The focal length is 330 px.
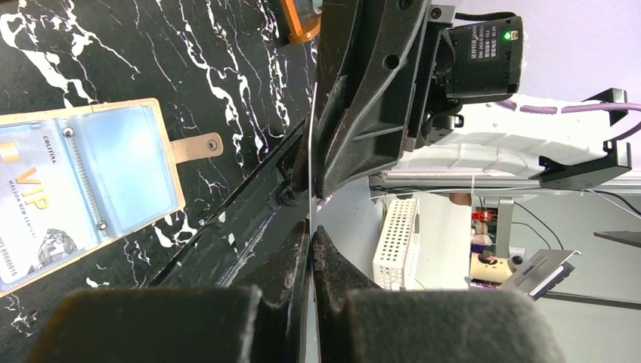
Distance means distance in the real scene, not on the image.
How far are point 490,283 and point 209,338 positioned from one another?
314.6 centimetres

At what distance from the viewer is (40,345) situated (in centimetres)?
3.0

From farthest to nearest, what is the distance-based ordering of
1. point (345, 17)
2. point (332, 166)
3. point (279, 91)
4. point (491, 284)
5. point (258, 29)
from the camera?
point (491, 284), point (279, 91), point (258, 29), point (345, 17), point (332, 166)

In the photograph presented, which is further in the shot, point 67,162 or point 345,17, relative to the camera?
point 67,162

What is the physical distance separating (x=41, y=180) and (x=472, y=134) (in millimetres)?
370

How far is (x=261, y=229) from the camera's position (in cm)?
43.6

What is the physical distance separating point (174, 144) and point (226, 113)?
0.088 meters

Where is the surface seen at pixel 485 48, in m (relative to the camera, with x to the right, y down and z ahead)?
(0.125, -0.099, 0.237)

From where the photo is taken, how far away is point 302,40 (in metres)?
0.489

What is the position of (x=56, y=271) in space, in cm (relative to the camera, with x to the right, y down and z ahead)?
(-17.9, 6.0, 22.3)

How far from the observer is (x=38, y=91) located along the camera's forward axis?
214mm

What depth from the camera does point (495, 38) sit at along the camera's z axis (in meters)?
0.233

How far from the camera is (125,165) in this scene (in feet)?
0.849

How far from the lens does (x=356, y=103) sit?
168 millimetres

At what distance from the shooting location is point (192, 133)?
33.1 centimetres

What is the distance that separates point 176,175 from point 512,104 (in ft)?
1.136

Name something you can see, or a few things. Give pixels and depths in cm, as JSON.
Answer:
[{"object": "white VIP credit card", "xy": [38, 203], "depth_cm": 20.8}, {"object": "thin silver-grey credit card", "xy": [309, 151], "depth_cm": 16.3}]

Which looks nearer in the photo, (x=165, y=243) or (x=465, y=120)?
(x=165, y=243)
